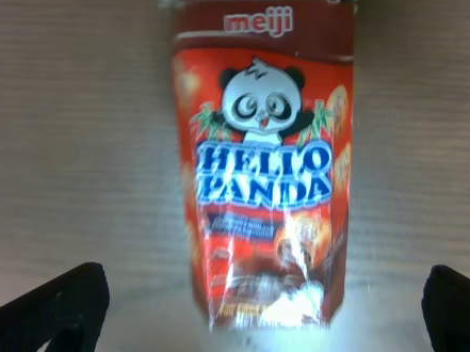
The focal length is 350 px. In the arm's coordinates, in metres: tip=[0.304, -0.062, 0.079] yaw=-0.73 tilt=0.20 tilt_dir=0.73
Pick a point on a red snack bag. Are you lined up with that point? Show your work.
Red snack bag: at (263, 38)
Going straight down, the gripper lands at: (257, 209)
Error right in the picture ≈ 0.002 m
Error up in the picture ≈ 0.067 m
Picture right, in the arm's axes = (cos(yaw), sin(yaw)) = (cos(-0.73), sin(-0.73)) = (0.745, -0.667)
Picture up, in the arm's axes = (-sin(yaw), cos(yaw)) = (0.667, 0.745)
Move = error right · picture right + error up · picture up = 0.002 · (0.745, -0.667) + 0.067 · (0.667, 0.745) = (0.046, 0.049) m
New position = tip + move = (0.304, -0.062) + (0.046, 0.049) = (0.350, -0.013) m
Length of the move = √(0.046² + 0.049²) = 0.067 m
Lined up (within 0.02 m)? 0.067 ≥ 0.02, so no
